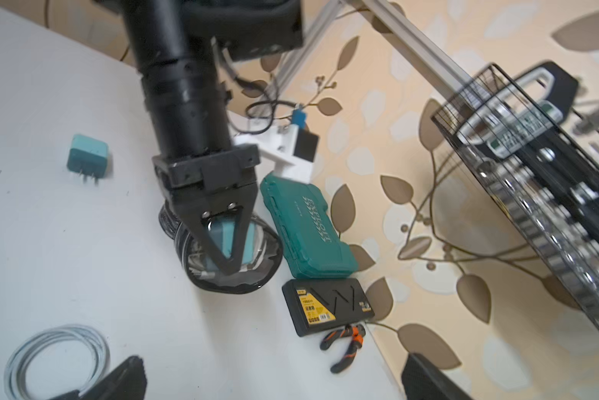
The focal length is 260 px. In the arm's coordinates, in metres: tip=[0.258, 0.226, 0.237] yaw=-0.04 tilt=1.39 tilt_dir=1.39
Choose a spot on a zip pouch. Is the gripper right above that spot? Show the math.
Zip pouch: pixel (264, 248)
Spot straight below the gripper: below the picture
Offset right in the picture ≈ 0.062 m
Offset up in the picture ≈ 0.178 m
Picture right, in the arm's axes = (cos(yaw), sin(yaw)) = (cos(-0.04), sin(-0.04)) = (0.999, -0.040)
Picture up, in the arm's axes = (-sin(yaw), cos(yaw)) = (0.040, 0.999)
Move = offset right × picture right + offset up × picture up = 0.062 × (0.999, -0.040) + 0.178 × (0.040, 0.999) = (0.069, 0.175) m
Target = tip + move = (0.258, 0.226) + (0.069, 0.175) = (0.327, 0.401) m
Distance to move = √(0.069² + 0.175²) = 0.188 m
Lined up (within 0.02 m)? 0.188 ≥ 0.02, so no
